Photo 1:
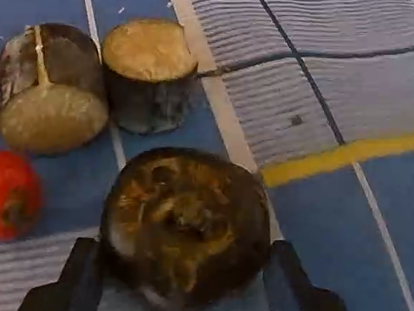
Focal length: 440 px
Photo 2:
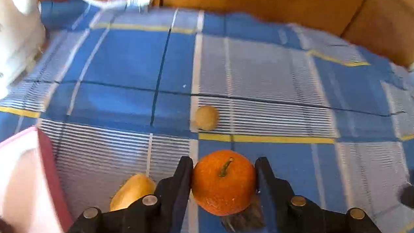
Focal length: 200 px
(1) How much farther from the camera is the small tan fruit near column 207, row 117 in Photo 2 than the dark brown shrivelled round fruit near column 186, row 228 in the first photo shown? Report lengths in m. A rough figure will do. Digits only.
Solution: 0.07
